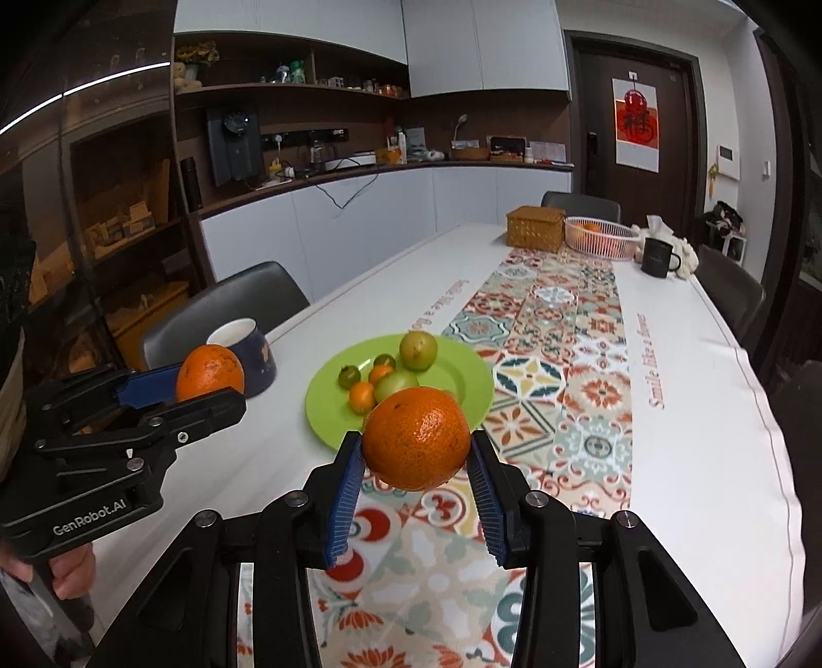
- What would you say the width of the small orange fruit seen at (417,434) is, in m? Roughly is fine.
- It's about 0.04 meters across.
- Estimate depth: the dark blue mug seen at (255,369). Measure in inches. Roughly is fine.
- Somewhere near 15 inches.
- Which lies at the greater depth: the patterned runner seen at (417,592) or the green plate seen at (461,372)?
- Looks like the green plate.
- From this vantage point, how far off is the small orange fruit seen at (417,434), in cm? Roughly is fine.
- Its depth is about 10 centimeters.
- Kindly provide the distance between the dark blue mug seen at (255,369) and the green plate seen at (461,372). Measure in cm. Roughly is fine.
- 27 centimeters or so.
